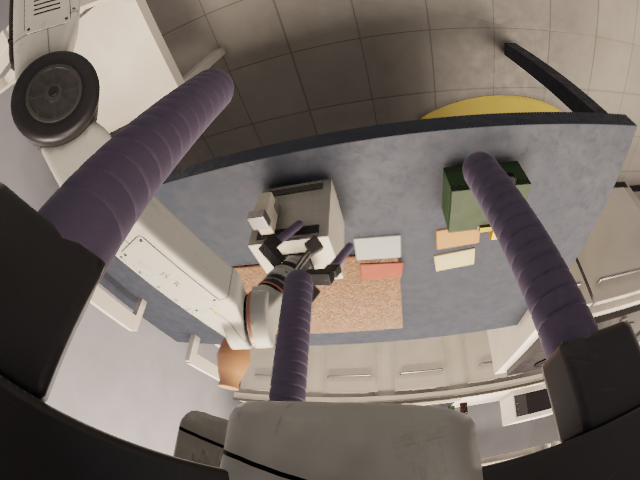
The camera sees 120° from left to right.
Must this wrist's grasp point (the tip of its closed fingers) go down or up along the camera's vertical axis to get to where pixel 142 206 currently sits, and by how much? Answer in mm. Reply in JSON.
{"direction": "down", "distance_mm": 20}

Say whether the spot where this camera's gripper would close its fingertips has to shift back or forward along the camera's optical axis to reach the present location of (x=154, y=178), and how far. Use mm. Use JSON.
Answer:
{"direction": "back", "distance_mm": 82}

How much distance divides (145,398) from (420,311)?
1.83 meters

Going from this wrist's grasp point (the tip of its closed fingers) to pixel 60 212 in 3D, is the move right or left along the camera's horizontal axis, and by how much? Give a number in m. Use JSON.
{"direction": "left", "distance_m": 0.046}

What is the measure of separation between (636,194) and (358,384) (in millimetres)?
2664

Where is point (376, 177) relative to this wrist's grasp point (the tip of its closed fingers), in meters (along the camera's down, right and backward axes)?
(-0.125, 0.130, -0.584)

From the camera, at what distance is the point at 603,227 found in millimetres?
1234

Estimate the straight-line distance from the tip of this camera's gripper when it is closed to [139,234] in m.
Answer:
0.26

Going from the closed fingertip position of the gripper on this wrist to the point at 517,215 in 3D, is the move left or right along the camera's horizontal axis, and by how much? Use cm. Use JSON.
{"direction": "right", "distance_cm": 5.8}

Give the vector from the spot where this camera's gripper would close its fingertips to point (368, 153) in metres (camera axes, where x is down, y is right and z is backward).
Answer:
(-0.170, 0.104, -0.532)

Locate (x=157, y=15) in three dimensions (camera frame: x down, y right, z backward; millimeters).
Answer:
(-1001, -725, -973)

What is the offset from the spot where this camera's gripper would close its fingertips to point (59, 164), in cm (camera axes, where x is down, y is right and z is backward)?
(-5.1, -27.3, -8.9)

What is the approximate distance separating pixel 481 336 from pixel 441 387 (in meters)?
0.56

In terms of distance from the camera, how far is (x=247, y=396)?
2.42 m

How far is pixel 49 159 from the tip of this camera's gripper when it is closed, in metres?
0.30

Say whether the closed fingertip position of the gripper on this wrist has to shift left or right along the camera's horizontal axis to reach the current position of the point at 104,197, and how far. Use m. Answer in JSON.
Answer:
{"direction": "left", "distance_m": 0.043}

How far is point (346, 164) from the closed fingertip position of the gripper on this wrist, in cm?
58.3

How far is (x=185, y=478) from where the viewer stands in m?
0.03

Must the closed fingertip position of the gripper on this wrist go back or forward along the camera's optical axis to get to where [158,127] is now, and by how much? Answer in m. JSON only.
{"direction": "back", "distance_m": 0.079}

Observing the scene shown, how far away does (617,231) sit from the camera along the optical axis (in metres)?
1.18
